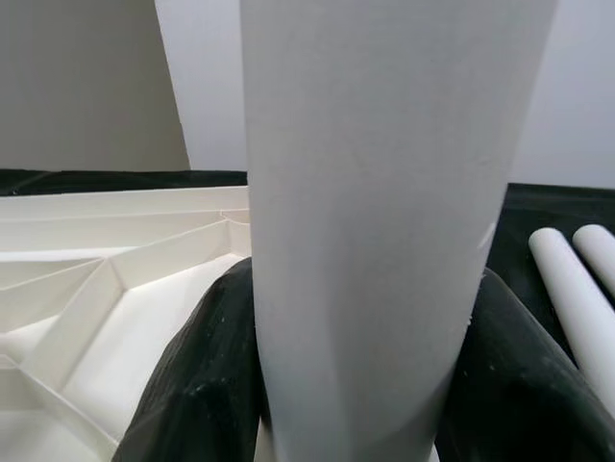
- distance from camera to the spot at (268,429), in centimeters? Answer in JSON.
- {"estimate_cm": 7}
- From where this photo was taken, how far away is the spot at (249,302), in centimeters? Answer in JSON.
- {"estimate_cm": 7}
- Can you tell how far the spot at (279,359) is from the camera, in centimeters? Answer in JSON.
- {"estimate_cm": 6}
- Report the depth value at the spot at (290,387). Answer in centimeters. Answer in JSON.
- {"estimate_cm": 6}
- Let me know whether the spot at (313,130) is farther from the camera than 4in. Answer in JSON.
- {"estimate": false}
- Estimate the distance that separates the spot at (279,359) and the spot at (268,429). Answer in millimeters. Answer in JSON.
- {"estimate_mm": 16}
